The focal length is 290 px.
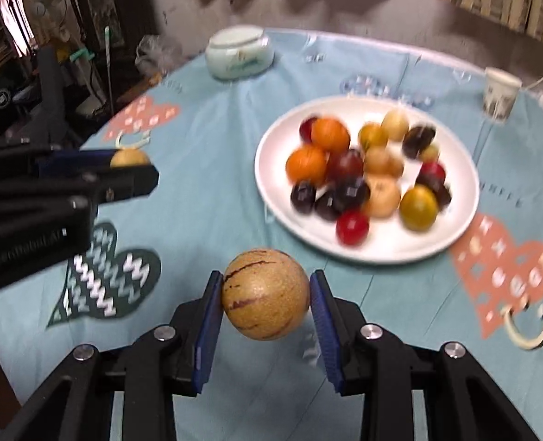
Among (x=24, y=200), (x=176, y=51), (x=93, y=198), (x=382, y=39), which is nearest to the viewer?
(x=24, y=200)

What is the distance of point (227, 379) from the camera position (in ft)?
0.677

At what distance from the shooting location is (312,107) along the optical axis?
360mm

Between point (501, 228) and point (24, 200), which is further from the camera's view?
point (501, 228)

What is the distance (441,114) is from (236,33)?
401 millimetres

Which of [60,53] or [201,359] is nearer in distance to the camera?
[201,359]

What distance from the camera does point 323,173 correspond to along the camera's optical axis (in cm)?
28.6

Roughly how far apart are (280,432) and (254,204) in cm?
22.7

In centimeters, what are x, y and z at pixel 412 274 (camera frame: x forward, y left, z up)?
(23.9, -13.1, -5.1)

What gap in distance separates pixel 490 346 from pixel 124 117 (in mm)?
632

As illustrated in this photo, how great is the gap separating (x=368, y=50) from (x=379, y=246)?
0.500 meters

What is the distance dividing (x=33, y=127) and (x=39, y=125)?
6.4cm

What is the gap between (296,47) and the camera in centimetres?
56.4

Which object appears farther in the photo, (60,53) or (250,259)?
(60,53)

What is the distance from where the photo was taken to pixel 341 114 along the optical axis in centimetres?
36.5

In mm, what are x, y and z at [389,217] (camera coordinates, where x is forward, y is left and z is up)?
(273, -121, 3)

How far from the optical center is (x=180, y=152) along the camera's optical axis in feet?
1.249

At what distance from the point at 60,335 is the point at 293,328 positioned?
0.279 meters

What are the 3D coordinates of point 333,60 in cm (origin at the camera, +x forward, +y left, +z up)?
(50.4, -12.8, 32.2)

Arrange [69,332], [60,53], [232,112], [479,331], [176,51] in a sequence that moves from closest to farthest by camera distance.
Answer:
[479,331]
[69,332]
[232,112]
[176,51]
[60,53]

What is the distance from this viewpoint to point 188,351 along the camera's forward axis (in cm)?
7.5

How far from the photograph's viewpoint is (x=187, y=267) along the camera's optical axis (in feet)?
0.895

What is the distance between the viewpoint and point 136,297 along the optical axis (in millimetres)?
255
